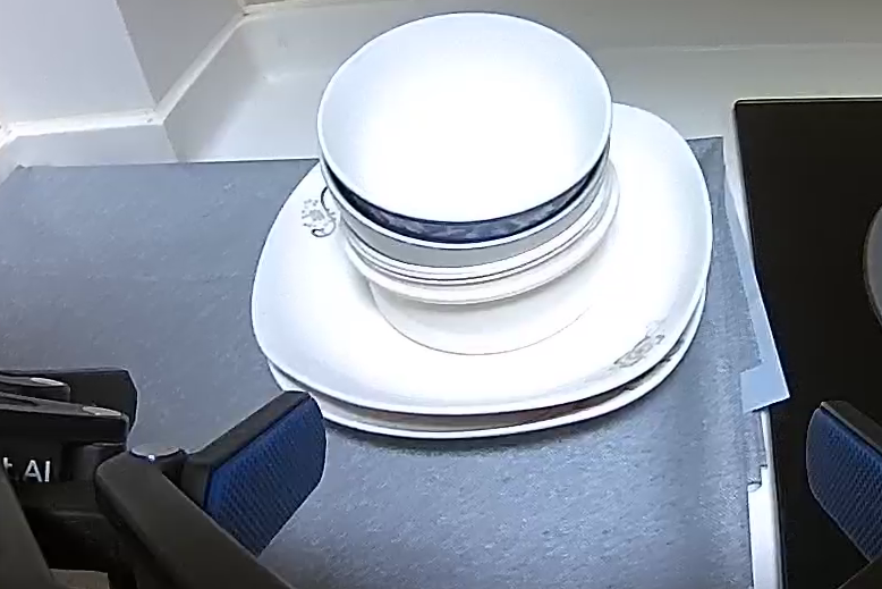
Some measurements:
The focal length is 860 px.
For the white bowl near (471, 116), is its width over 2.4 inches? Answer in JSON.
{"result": true}

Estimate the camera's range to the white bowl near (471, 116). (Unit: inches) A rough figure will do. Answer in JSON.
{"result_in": 14}

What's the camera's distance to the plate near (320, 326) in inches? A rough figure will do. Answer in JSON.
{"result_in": 15}

